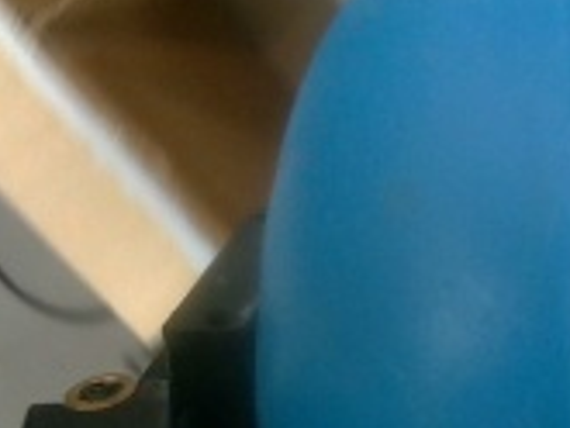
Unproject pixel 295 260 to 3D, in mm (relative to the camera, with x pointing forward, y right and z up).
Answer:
(75, 1, -5)

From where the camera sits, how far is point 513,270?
6.2cm

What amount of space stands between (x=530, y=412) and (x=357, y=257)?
0.068ft

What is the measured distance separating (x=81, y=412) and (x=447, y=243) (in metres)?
0.038

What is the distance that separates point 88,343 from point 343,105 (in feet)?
4.751

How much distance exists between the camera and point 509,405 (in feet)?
0.196

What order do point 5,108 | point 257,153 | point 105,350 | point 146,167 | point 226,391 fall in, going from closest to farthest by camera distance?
point 226,391, point 146,167, point 257,153, point 5,108, point 105,350

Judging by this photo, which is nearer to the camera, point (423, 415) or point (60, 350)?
point (423, 415)

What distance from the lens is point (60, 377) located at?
4.940 ft

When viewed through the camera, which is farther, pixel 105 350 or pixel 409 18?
pixel 105 350

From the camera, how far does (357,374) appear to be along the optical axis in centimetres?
6.7

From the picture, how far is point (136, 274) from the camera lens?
525mm

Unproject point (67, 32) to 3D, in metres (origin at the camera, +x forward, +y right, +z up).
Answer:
(0.285, -0.073, 0.063)

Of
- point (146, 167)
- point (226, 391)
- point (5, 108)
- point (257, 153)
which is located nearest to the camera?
point (226, 391)

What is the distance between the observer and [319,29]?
1.340 ft

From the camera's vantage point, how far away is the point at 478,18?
0.071 metres

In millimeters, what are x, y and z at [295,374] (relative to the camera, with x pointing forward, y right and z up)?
(72, 1, -15)

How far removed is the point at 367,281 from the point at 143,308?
1.574ft

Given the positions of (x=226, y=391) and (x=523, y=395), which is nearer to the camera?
(x=523, y=395)

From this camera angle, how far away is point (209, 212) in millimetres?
291

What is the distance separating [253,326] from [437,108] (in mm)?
30

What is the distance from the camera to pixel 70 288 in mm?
1427
